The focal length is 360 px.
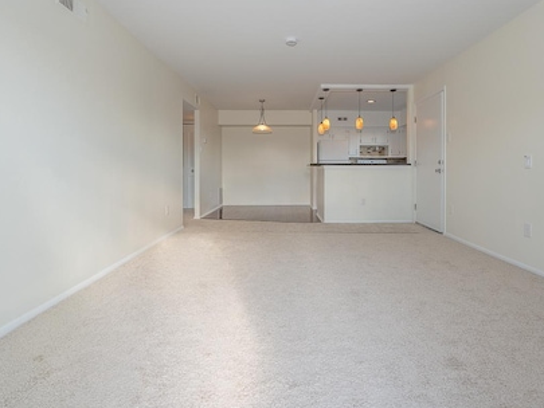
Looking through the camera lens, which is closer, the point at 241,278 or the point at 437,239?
the point at 241,278

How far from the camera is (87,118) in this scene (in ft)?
9.60

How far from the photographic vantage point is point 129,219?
12.6ft

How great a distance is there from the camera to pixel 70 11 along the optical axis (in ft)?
8.68

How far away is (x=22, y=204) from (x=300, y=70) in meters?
3.91

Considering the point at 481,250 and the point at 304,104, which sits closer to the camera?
the point at 481,250

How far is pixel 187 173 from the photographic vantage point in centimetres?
892

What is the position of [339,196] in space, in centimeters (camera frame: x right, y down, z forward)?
(121, -16, 627)

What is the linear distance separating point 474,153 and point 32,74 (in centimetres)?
422

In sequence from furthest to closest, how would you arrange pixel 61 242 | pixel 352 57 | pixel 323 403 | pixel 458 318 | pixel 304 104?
1. pixel 304 104
2. pixel 352 57
3. pixel 61 242
4. pixel 458 318
5. pixel 323 403

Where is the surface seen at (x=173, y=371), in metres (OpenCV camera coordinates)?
(-0.43, 0.75, 1.73)

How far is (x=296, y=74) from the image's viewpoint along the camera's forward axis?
5.28 m

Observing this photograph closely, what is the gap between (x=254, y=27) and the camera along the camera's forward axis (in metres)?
3.48

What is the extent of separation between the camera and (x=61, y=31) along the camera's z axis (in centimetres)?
255

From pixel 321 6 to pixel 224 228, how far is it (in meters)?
3.70

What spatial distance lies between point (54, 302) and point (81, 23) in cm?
209

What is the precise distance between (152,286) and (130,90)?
2.06 m

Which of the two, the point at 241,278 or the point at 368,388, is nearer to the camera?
the point at 368,388

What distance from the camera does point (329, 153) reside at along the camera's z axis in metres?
8.88

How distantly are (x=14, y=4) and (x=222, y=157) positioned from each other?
7.34 meters

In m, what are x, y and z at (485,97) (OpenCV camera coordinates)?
(2.36, -1.18, 3.69)

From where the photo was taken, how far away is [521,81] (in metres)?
3.08

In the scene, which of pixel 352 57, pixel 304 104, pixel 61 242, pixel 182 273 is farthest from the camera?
pixel 304 104
